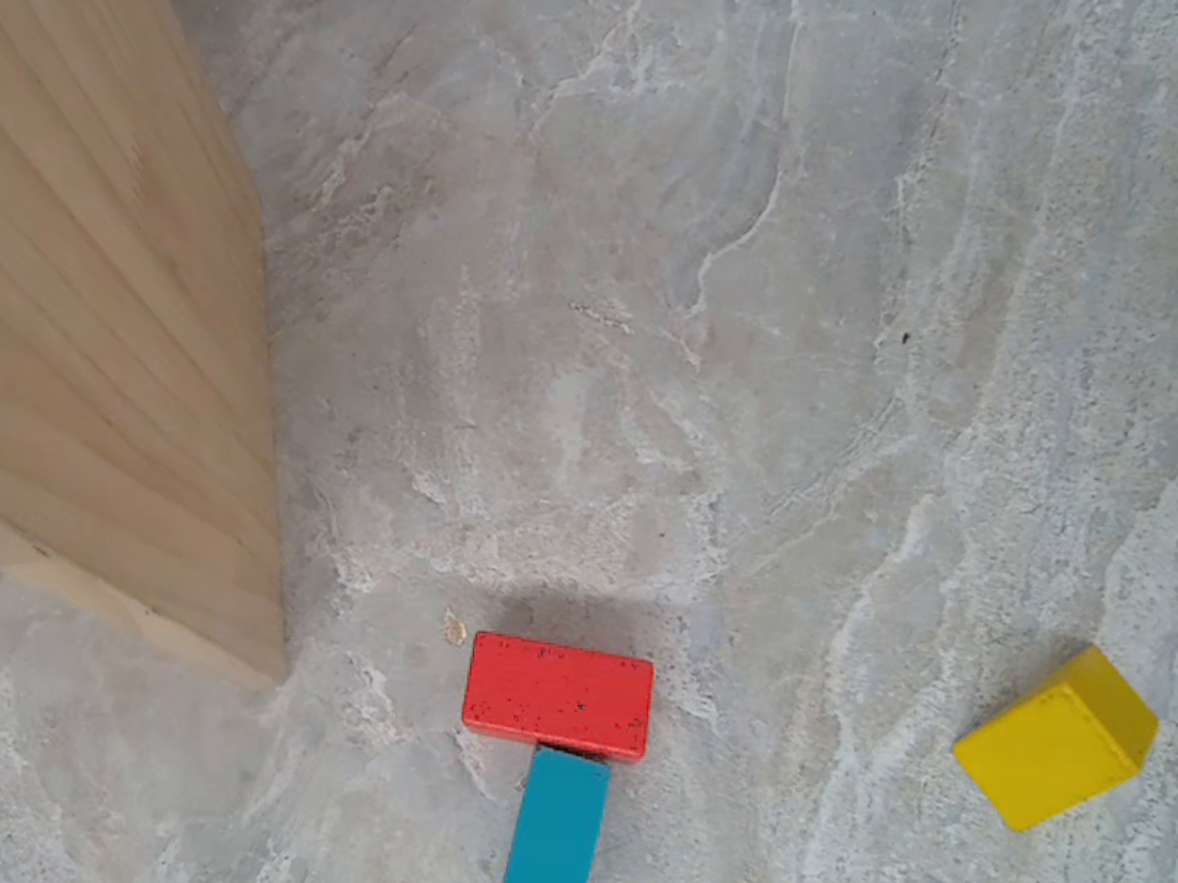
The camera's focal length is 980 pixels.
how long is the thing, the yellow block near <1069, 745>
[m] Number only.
0.054
